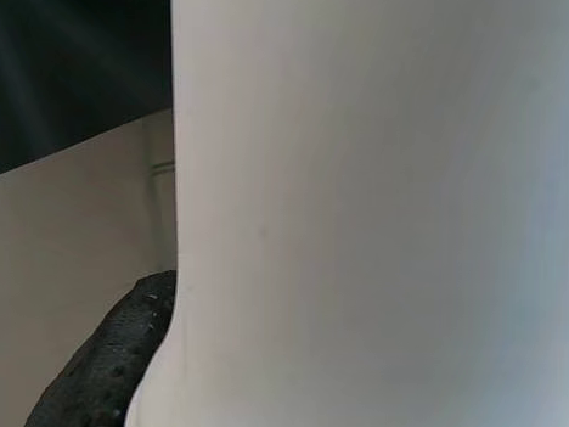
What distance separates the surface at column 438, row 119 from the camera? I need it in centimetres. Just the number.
4.3
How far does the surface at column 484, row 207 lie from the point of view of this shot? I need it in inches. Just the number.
1.8
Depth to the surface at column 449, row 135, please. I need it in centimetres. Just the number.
4.4
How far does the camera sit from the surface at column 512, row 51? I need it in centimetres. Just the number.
4.3
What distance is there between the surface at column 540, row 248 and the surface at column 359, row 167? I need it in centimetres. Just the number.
2.3
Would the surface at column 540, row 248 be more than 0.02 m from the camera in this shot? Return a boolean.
True
